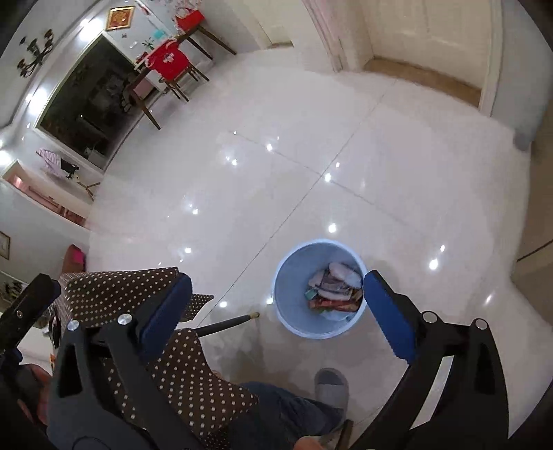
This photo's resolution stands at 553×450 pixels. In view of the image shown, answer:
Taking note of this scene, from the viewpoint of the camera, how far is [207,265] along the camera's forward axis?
106.1 centimetres

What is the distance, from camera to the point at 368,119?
38.20 inches

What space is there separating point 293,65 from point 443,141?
1.374m

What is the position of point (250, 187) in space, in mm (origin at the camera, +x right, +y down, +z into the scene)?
(-143, -145, 1137)

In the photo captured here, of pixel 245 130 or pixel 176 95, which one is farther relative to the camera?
pixel 176 95

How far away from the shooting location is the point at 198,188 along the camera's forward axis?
1.356 metres

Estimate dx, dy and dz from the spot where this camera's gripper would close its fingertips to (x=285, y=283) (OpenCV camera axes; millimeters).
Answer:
(25, 171, 486)

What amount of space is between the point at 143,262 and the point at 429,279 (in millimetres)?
1743

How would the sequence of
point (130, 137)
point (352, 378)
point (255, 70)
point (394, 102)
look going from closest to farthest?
point (352, 378) < point (394, 102) < point (255, 70) < point (130, 137)

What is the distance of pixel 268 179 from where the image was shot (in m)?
1.099

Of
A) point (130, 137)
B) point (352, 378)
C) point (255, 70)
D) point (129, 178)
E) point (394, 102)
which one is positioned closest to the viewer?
point (352, 378)

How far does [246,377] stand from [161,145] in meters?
2.280

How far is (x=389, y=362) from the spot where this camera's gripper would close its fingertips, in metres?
0.735

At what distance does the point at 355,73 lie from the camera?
3.819ft

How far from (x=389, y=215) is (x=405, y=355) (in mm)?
791

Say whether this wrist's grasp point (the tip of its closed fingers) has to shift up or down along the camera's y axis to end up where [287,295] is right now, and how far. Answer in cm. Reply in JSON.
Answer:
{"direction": "down", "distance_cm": 20.6}

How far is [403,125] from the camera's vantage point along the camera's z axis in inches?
33.95

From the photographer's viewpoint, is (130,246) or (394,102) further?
(130,246)

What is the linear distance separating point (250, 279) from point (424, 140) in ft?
3.412

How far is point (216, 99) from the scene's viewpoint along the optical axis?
1.868 meters

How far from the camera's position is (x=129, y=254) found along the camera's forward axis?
1518mm

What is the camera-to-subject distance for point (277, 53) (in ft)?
5.949

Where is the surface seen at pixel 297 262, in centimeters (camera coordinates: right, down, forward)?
(6.1, 14.8, 63.9)

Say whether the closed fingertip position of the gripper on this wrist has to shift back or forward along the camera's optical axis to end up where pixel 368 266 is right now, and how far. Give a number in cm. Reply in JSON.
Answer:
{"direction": "forward", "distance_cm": 58.9}

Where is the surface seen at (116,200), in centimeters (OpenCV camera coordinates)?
(-207.9, -17.0, 219.4)

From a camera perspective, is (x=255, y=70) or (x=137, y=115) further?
(x=137, y=115)

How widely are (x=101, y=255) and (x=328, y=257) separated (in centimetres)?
259.7
